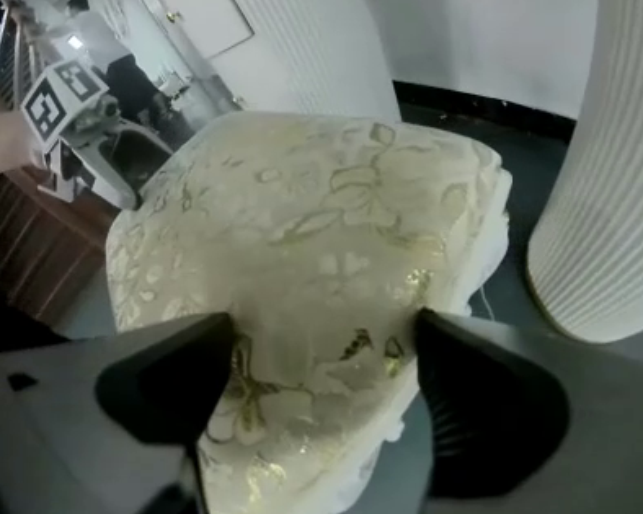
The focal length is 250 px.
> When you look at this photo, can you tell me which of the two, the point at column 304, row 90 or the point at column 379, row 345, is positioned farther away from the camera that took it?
point at column 304, row 90
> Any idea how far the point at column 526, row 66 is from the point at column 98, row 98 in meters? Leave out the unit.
0.870
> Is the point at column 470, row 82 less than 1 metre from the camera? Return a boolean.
true
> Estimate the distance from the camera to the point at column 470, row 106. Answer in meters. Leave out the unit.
0.624
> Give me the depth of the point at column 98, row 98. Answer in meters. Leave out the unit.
0.184
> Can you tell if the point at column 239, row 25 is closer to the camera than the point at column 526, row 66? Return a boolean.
true
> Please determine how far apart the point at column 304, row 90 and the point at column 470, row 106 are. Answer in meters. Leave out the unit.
0.574
